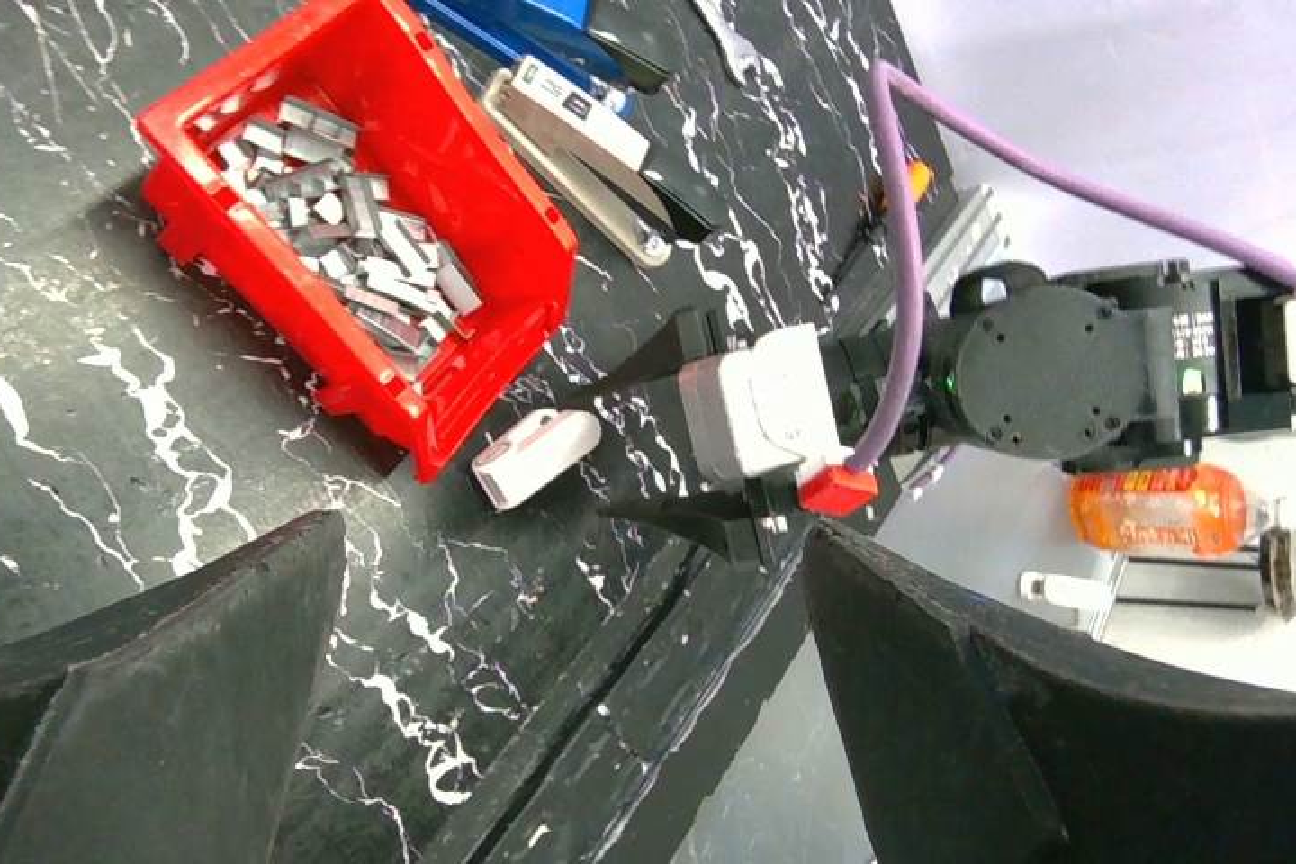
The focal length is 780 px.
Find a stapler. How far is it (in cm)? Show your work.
Location: (650, 202)
Edge pixels: (507, 70), (694, 242)
Apparent size = √((694 - 507)² + (242 - 70)²) = 254 px
Physical size ≈ 14.2 cm
Depth = focal length · physical size / apparent size = 780 · 14.2 / 254 = 43.6 cm
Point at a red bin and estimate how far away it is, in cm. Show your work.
Location: (350, 54)
Edge pixels: (233, 53), (489, 405)
Apparent size = √((489 - 233)² + (405 - 53)²) = 435 px
Physical size ≈ 17.8 cm
Depth = focal length · physical size / apparent size = 780 · 17.8 / 435 = 31.9 cm
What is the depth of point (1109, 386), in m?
0.250
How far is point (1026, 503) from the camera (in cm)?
84.5
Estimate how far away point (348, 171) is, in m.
0.369
